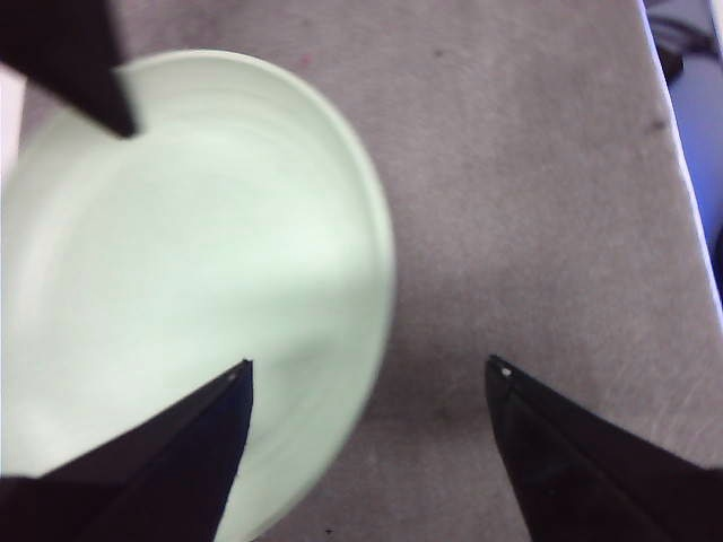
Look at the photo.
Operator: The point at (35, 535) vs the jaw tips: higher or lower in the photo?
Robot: The point at (35, 535) is lower in the photo.
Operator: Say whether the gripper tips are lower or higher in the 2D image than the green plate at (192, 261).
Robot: The gripper tips are lower in the 2D image.
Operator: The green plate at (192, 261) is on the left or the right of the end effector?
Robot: Horizontally, the green plate at (192, 261) is offset from the gripper to the left.
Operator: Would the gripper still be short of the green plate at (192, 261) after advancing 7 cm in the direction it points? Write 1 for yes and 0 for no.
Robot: 1
